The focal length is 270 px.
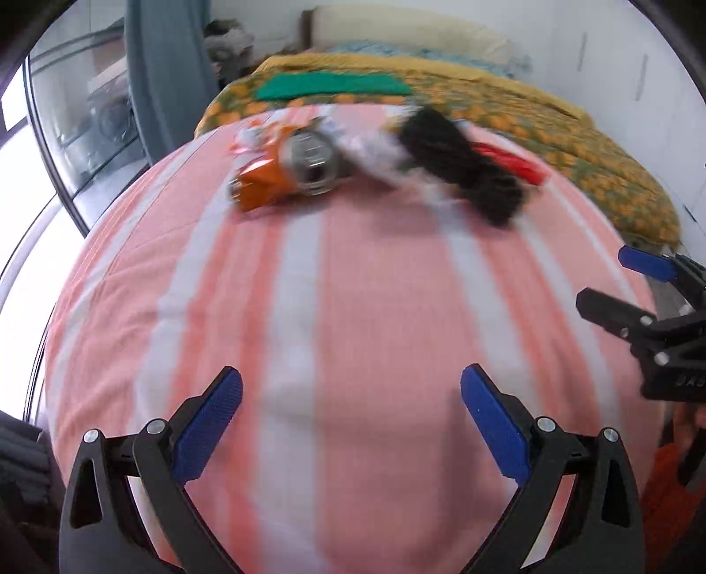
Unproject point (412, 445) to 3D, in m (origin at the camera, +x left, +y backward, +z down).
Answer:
(-0.027, -0.105, 0.066)

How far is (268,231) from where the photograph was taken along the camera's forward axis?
19.0 centimetres

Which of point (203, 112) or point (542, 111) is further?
point (203, 112)

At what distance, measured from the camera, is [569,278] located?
17.1cm

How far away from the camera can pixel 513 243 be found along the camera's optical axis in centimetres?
19.0

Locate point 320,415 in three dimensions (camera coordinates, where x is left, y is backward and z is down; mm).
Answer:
(14, -113, 54)

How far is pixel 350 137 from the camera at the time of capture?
198 mm

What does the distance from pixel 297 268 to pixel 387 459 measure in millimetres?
121

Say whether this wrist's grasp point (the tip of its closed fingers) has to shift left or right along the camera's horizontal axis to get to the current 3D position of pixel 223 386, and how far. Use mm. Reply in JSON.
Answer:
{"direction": "left", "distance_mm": 50}

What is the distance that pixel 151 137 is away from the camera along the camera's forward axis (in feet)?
3.486

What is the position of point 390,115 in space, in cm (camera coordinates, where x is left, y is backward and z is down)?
(-6.4, -37.6, -30.1)

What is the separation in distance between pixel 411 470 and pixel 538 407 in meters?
0.078

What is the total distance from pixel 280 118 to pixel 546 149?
22.90 inches

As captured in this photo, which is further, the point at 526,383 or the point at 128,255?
the point at 128,255

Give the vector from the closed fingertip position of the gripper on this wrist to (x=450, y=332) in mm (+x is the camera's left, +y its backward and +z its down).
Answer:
(-55, -11, -15)

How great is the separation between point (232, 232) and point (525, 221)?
258 mm

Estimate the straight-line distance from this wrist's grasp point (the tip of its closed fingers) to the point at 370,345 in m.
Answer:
0.015

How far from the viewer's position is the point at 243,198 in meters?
0.184

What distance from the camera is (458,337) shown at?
13.9 centimetres

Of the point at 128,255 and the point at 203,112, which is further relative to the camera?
the point at 203,112

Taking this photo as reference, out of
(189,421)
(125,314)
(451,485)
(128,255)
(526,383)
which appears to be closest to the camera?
(189,421)

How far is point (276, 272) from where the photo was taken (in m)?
0.165

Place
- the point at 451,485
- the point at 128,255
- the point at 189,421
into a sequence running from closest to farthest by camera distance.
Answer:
1. the point at 189,421
2. the point at 451,485
3. the point at 128,255

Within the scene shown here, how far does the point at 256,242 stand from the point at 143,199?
7.77 inches

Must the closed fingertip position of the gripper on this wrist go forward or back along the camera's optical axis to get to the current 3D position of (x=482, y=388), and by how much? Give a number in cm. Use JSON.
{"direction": "back", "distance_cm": 4.1}

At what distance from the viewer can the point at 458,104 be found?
44.4cm

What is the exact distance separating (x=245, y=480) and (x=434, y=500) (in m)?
0.084
